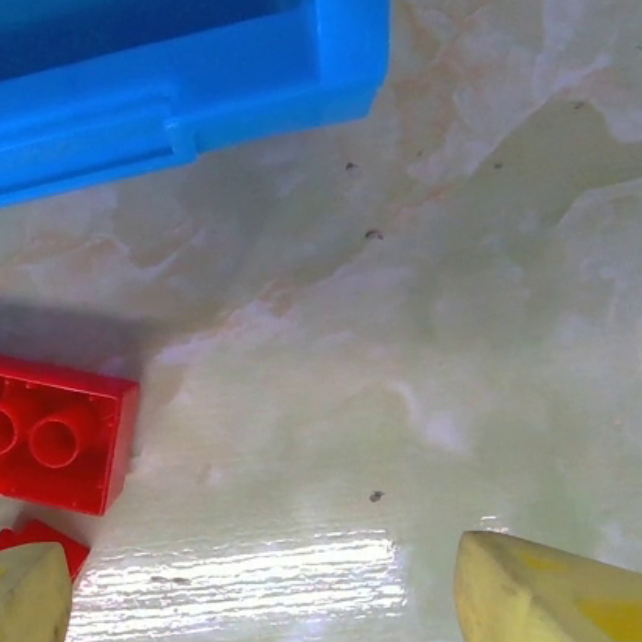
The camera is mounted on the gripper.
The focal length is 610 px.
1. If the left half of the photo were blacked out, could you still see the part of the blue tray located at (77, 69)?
no
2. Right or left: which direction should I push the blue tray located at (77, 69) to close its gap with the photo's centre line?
right
